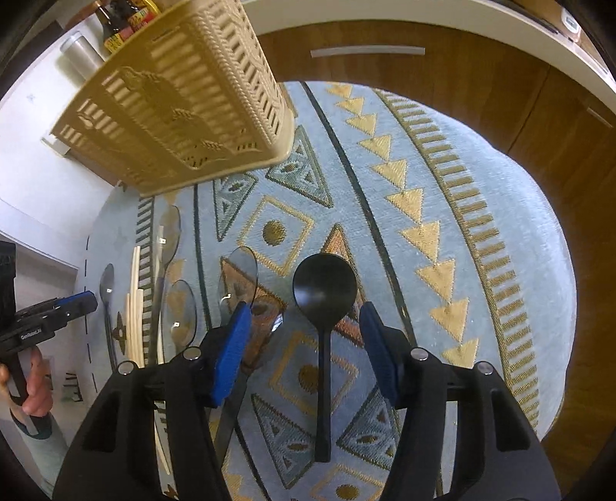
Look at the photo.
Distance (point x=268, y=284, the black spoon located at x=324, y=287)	6 centimeters.
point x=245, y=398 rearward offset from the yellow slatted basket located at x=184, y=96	3 centimeters.
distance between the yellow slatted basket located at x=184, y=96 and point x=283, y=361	21 centimeters.
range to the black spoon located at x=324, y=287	14 centimeters.
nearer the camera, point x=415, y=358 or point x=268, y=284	Point x=415, y=358.
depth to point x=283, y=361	16 centimeters.
